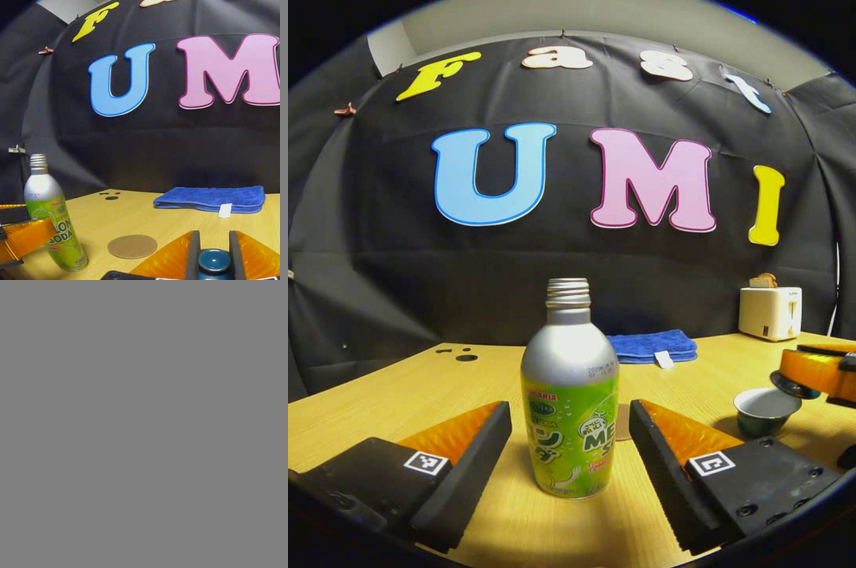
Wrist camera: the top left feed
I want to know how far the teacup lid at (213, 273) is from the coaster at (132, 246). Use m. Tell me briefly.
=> Just about 0.274 meters.
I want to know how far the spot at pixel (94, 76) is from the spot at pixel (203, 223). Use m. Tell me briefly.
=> Just about 0.804 meters.
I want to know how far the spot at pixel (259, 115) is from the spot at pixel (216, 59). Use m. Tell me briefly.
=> Just about 0.280 meters.
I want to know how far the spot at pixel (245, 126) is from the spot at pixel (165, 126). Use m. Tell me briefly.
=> Just about 0.297 meters.
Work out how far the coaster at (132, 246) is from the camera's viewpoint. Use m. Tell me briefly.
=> Somewhere near 0.300 meters.
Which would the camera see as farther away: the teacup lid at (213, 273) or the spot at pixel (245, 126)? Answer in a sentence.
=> It would be the spot at pixel (245, 126).
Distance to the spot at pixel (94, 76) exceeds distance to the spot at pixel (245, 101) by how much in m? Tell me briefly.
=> 0.273 meters.
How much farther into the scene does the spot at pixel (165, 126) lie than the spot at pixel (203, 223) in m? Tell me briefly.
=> 0.287 meters, approximately.
